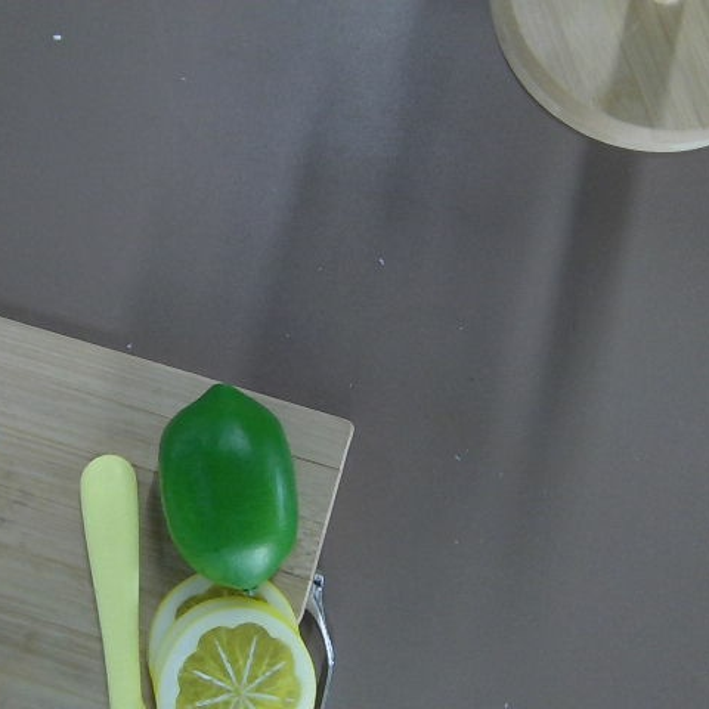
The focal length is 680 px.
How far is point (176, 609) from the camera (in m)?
0.260
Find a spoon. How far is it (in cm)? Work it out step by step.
Pixel: (108, 480)
Opposite edges: (93, 583), (137, 581)
Apparent size = √((137 − 93)² + (583 − 581)²) = 44 px
Real size ≈ 1.7 cm
Distance from the camera = focal length × real size / apparent size = 680 × 1.7 / 44 = 26.3 cm
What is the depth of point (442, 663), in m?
0.283
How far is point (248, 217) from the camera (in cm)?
30.7
